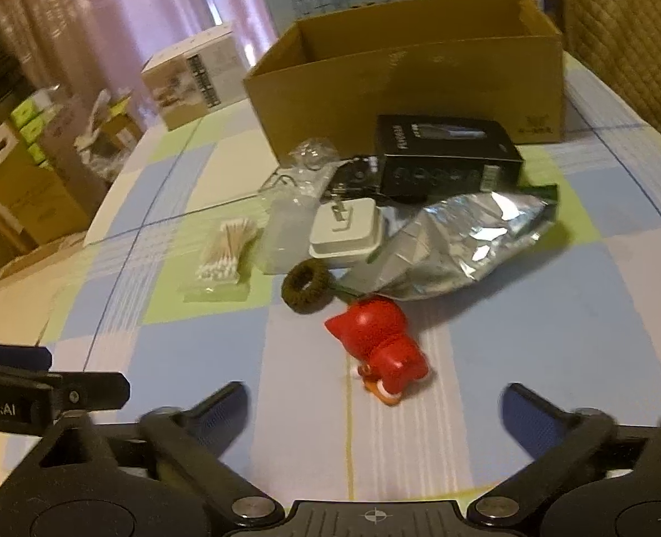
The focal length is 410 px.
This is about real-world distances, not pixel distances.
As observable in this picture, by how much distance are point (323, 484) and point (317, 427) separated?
0.04 metres

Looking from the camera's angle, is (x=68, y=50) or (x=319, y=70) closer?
(x=319, y=70)

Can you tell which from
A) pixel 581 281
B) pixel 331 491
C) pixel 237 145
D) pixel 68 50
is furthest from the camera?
pixel 68 50

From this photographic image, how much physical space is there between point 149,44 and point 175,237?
144.2cm

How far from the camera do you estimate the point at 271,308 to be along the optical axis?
1.168ft

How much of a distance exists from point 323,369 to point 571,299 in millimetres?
193

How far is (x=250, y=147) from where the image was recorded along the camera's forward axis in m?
0.57

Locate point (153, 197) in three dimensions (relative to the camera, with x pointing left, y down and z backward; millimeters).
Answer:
(263, -106, -571)

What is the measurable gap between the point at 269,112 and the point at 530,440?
426mm

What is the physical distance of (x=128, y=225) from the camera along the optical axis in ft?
1.77

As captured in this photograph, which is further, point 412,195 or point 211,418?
point 412,195

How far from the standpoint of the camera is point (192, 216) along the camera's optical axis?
0.50 m

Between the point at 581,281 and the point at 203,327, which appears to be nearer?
the point at 581,281

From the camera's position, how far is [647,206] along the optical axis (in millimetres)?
303

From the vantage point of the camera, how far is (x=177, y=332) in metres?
0.37

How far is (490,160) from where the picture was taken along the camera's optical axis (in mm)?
333

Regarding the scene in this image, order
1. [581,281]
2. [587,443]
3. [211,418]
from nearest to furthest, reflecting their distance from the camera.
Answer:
[587,443]
[211,418]
[581,281]

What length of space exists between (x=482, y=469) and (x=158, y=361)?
28.7cm

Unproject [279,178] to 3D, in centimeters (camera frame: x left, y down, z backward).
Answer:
(5.6, -9.6, -43.7)

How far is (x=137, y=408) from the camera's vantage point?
325 mm

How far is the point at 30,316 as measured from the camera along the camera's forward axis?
100.7 cm

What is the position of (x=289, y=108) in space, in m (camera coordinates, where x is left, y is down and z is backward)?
(0.047, -0.174, -0.430)

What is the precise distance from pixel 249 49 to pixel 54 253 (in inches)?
41.94
